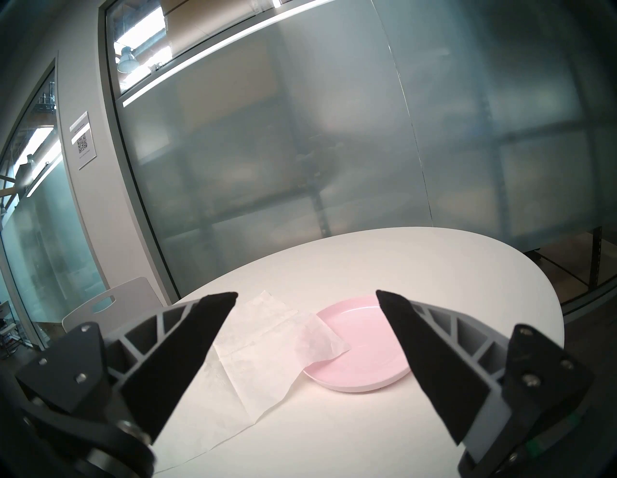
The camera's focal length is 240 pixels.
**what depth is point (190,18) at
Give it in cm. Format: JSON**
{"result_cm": 93.4}

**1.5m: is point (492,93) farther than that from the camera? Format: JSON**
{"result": false}

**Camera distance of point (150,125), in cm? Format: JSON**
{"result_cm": 107.7}

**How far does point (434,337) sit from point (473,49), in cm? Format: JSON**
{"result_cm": 114.9}

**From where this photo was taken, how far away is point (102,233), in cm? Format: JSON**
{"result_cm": 124.3}

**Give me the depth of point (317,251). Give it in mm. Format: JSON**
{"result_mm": 803}

